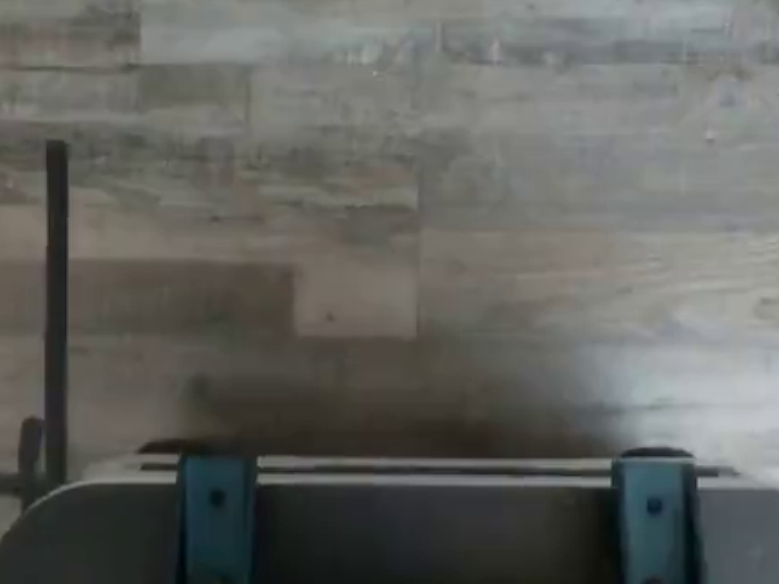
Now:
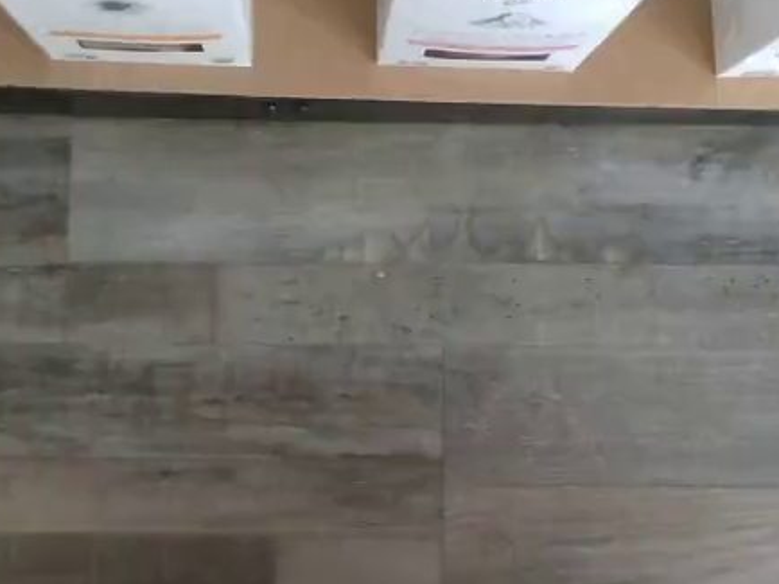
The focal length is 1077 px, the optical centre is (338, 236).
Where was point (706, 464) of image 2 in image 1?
[617, 214]
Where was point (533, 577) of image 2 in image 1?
[484, 295]
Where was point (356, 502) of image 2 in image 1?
[353, 240]
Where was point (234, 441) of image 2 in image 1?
[264, 195]
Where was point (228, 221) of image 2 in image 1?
[259, 33]
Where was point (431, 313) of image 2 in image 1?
[412, 102]
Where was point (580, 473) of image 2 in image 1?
[521, 220]
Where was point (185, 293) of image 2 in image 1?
[227, 87]
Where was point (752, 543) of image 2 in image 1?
[650, 272]
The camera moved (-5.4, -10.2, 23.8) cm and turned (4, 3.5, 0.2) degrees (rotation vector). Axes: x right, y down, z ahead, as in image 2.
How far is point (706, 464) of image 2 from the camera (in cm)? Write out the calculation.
Match in image 1: (617, 214)
Lens distortion: small
Without the rotation = (617, 214) rotated by (-4, -3.5, -0.2) degrees = (548, 288)
Parallax in y = 288 - 464 = -176 px
Pixels from centre = 288 - 236 = 52 px
Depth = (focal length * move down - pixels from centre * move ahead) / parallax = (1077 * (-10.2) - 52 * 23.8) / (-176) = (-10985.4 - 1237.6) / (-176) = -12223 / (-176) = 69.4 cm
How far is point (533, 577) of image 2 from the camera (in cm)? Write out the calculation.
Match in image 1: (484, 295)
Lens distortion: small
Without the rotation = (484, 295) rotated by (-4, -3.5, -0.2) degrees = (418, 370)
Parallax in y = 370 - 577 = -207 px
Pixels from centre = 370 - 236 = 134 px
Depth = (focal length * move down - pixels from centre * move ahead) / parallax = (1077 * (-10.2) - 134 * 23.8) / (-207) = (-10985.4 - 3189.2) / (-207) = -14174.6 / (-207) = 68.5 cm
